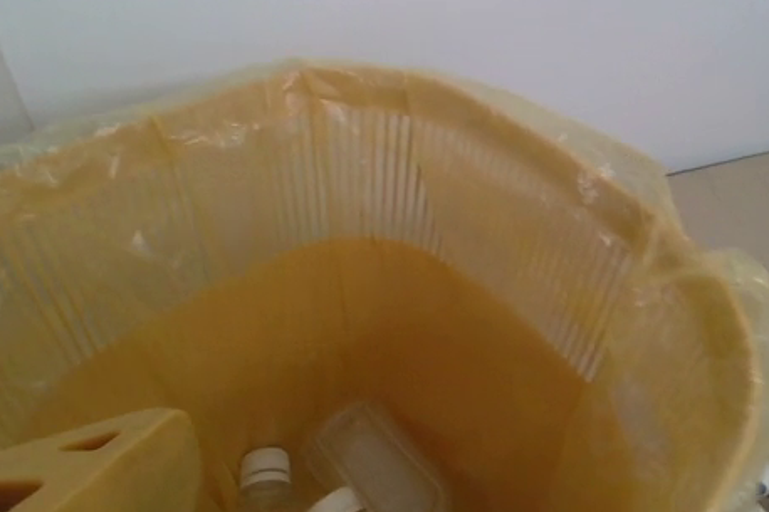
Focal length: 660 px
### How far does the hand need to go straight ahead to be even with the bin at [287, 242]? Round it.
about 9 inches

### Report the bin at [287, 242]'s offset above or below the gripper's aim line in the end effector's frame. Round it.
4 inches down

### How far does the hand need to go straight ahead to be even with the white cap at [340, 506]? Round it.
about 7 inches

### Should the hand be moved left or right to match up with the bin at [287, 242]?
left

